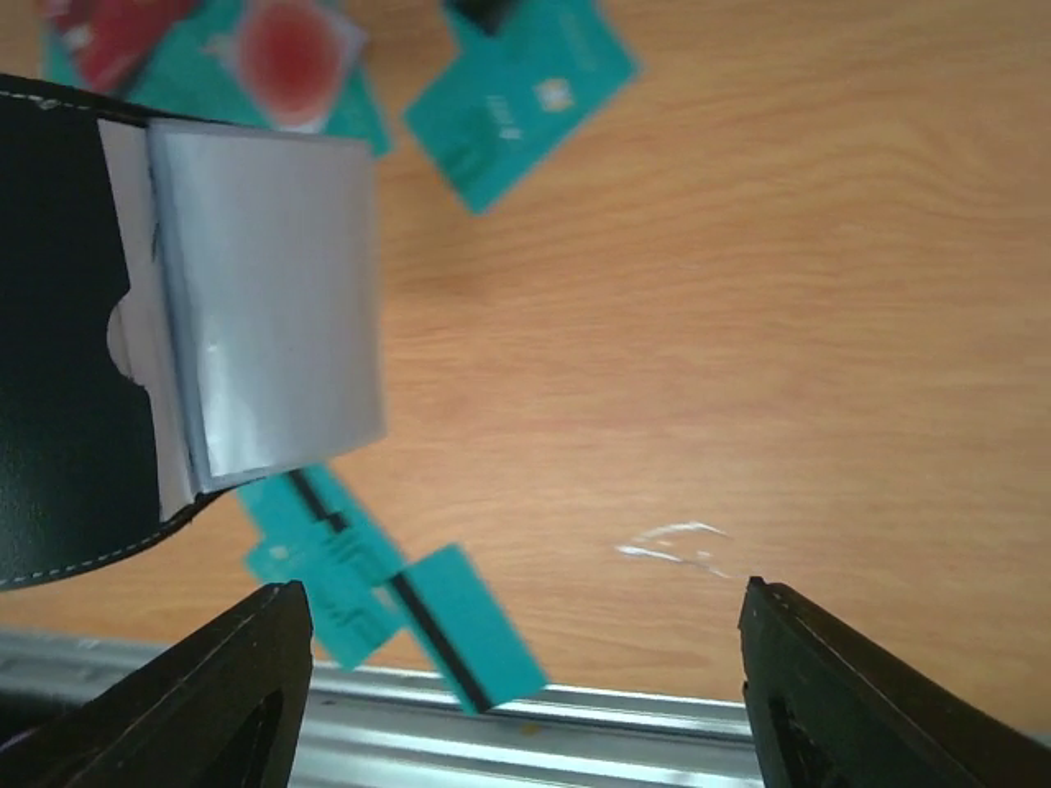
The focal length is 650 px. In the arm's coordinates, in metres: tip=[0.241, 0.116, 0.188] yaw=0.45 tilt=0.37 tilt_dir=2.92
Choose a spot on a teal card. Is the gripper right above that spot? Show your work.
Teal card: at (519, 86)
Where the gripper would land: (656, 379)
Error right in the picture: about -0.056 m
Error up in the picture: about 0.114 m
Picture right, in the arm's axes = (cos(yaw), sin(yaw)) = (cos(0.45), sin(0.45)) = (0.900, 0.435)
Picture up, in the arm's axes = (-sin(yaw), cos(yaw)) = (-0.435, 0.900)
Move = error right * picture right + error up * picture up = -0.056 * (0.900, 0.435) + 0.114 * (-0.435, 0.900) = (-0.100, 0.078) m
Target = tip + move = (0.241, 0.116) + (-0.100, 0.078) = (0.141, 0.194) m
Length of the move = sqrt((-0.100)^2 + 0.078^2) = 0.127 m
Lined up (within 0.02 m)? 0.127 >= 0.02, so no
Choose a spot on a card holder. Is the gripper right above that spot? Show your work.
Card holder: at (110, 435)
Where the gripper would land: (656, 379)
Error right in the picture: about -0.103 m
Error up in the picture: about 0.013 m (measured parallel to the ground, though from here the point appears below the landing spot)
Picture right, in the arm's axes = (cos(yaw), sin(yaw)) = (cos(0.45), sin(0.45)) = (0.900, 0.435)
Picture up, in the arm's axes = (-sin(yaw), cos(yaw)) = (-0.435, 0.900)
Move = error right * picture right + error up * picture up = -0.103 * (0.900, 0.435) + 0.013 * (-0.435, 0.900) = (-0.098, -0.033) m
Target = tip + move = (0.241, 0.116) + (-0.098, -0.033) = (0.143, 0.083) m
Length of the move = sqrt((-0.098)^2 + (-0.033)^2) = 0.103 m
Lined up (within 0.02 m)? 0.103 >= 0.02, so no
